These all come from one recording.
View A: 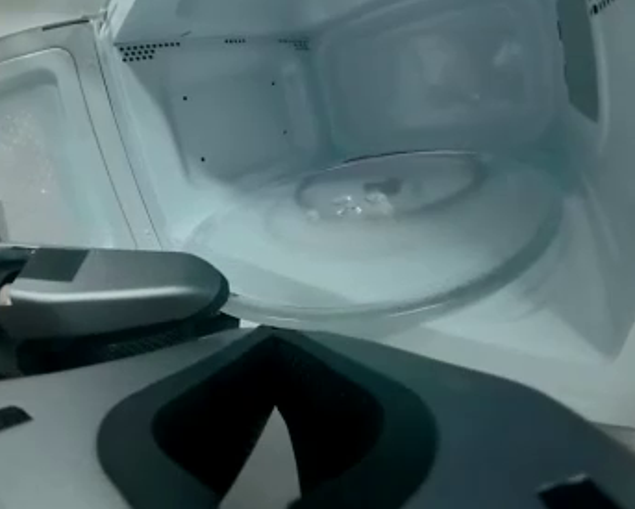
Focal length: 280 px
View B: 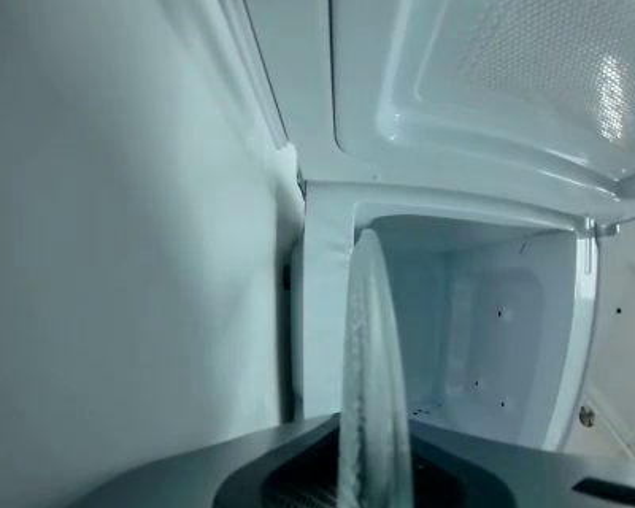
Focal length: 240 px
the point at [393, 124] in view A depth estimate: 32.3 centimeters
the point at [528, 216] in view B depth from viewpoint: 12.3 centimeters
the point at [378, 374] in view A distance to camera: 8.1 centimeters
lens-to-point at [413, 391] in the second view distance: 35.5 centimeters
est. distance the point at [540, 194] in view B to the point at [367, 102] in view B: 11.1 centimeters
